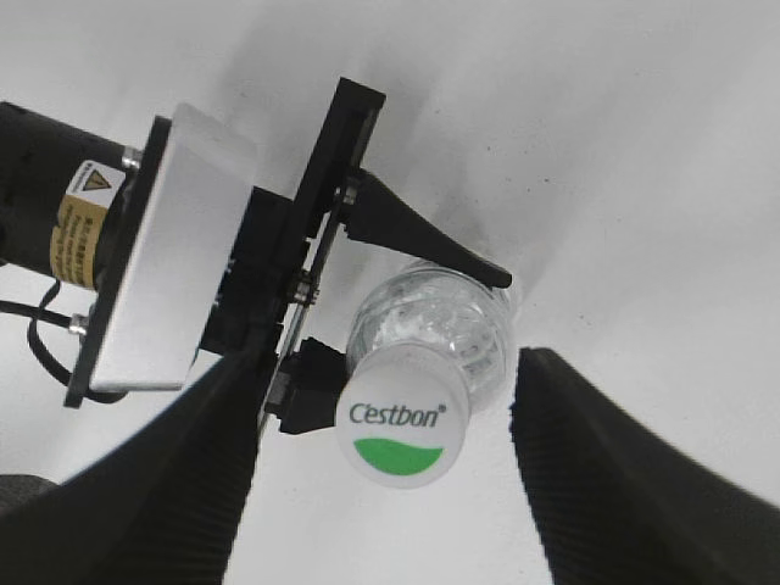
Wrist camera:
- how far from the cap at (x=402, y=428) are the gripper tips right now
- 0.02 meters.
